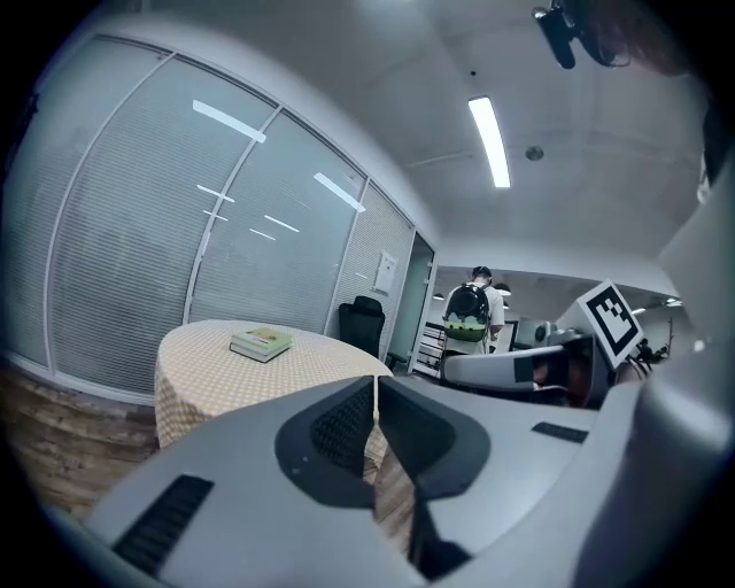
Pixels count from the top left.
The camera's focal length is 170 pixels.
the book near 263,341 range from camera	0.59 meters
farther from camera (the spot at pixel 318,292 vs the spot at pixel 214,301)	the spot at pixel 318,292
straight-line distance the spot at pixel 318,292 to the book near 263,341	0.92 meters
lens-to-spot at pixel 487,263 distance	2.57 meters
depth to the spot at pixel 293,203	1.20 meters
